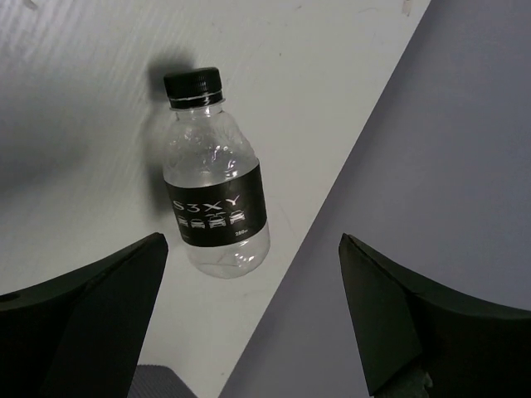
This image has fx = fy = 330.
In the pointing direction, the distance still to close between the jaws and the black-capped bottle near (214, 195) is 37 millimetres.
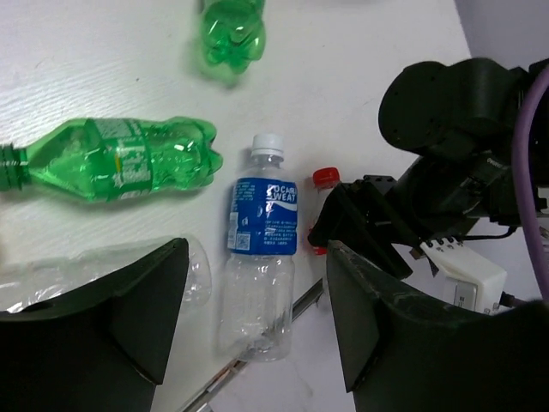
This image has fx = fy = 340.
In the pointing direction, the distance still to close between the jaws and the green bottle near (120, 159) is 91 millimetres.
